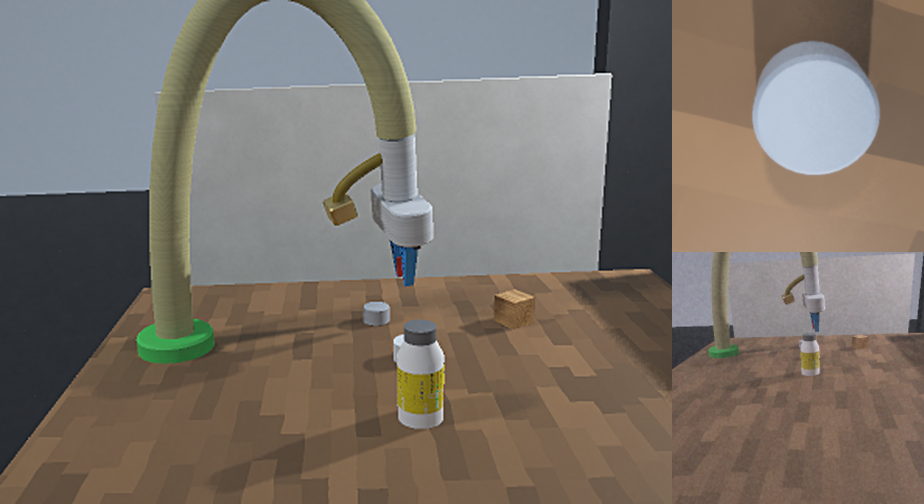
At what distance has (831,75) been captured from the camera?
0.12 m

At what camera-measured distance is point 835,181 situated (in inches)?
6.16

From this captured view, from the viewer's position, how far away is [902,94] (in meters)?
0.15

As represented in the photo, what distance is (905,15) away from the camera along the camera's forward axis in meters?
0.14

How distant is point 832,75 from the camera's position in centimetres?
12.3

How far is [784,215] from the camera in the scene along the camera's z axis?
0.16 metres

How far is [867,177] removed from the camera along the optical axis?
0.16m

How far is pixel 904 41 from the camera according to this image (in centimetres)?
14.2
